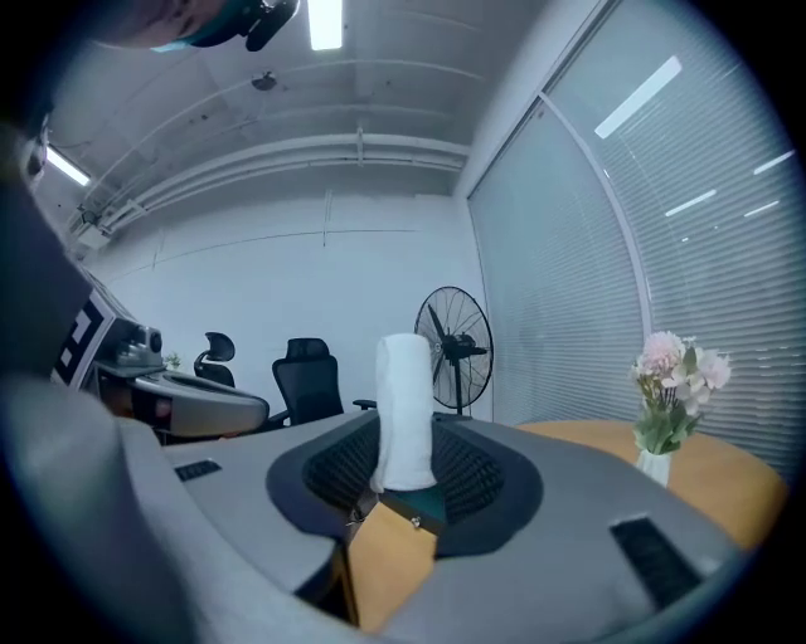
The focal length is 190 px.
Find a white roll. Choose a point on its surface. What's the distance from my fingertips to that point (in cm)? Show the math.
Where the fingertips would meet: pixel (389, 407), depth ≈ 10.7 cm
White roll: pixel (406, 409), depth ≈ 10.0 cm
Ahead = object depth - fingertip depth = 10.0 - 10.7 = -0.7 cm
Right of the fingertips ≈ 1.0 cm
Down from the fingertips ≈ -0.2 cm
Straight-line distance = √(ahead² + right² + down²) = √((-0.7)² + 1.0² + (-0.2)²) = 1.2 cm
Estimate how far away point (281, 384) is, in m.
1.161
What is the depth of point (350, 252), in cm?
171.2
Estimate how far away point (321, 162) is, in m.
1.416
